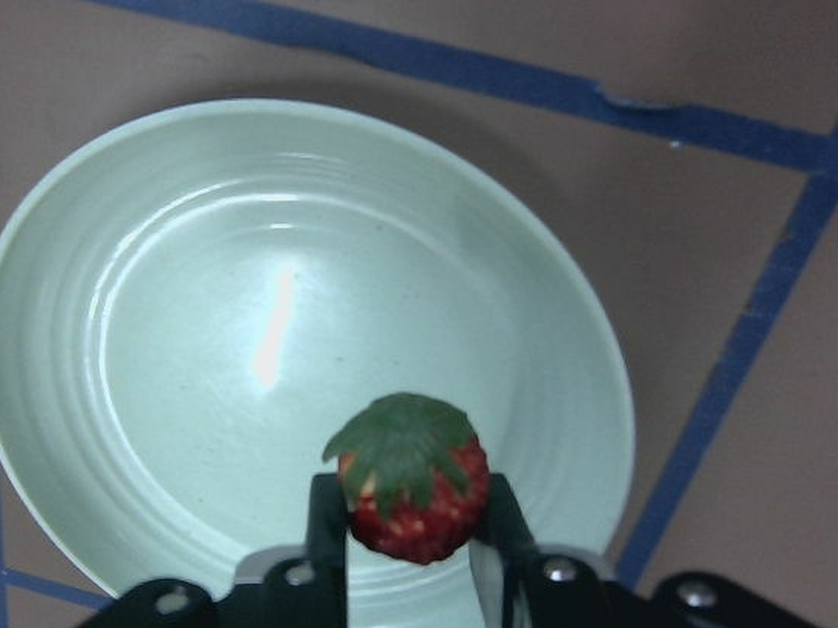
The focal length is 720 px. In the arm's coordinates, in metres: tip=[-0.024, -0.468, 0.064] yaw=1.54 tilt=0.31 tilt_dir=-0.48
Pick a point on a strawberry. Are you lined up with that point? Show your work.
Strawberry: pixel (408, 478)
Where the gripper would land: (431, 369)
Gap right in the image ≈ 0.001 m
Gap up in the image ≈ 0.027 m (measured in the arm's xy plane; from this camera angle, the point appears below the landing spot)
Image right, in the arm's axes = (cos(yaw), sin(yaw)) = (cos(1.54), sin(1.54)) = (0.031, 1.000)
Image up, in the arm's axes = (-sin(yaw), cos(yaw)) = (-1.000, 0.031)
Move = gap right · image right + gap up · image up = 0.001 · (0.031, 1.000) + 0.027 · (-1.000, 0.031) = (-0.027, 0.002) m
New position = tip + move = (-0.024, -0.468) + (-0.027, 0.002) = (-0.051, -0.466) m
Distance to move = √((-0.027)² + 0.002²) = 0.027 m
Lined up (within 0.02 m)? 0.027 ≥ 0.02, so no
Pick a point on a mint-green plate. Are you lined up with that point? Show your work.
Mint-green plate: pixel (196, 359)
Where the gripper would land: (431, 369)
Gap right in the image ≈ -0.074 m
Gap up in the image ≈ -0.002 m
Image right, in the arm's axes = (cos(yaw), sin(yaw)) = (cos(1.54), sin(1.54)) = (0.031, 1.000)
Image up, in the arm's axes = (-sin(yaw), cos(yaw)) = (-1.000, 0.031)
Move = gap right · image right + gap up · image up = -0.074 · (0.031, 1.000) + (-0.002) · (-1.000, 0.031) = (0.000, -0.074) m
New position = tip + move = (-0.024, -0.468) + (0.000, -0.074) = (-0.024, -0.542) m
Distance to move = √(0.000² + (-0.074)²) = 0.074 m
Lined up (within 0.02 m)? 0.074 ≥ 0.02, so no
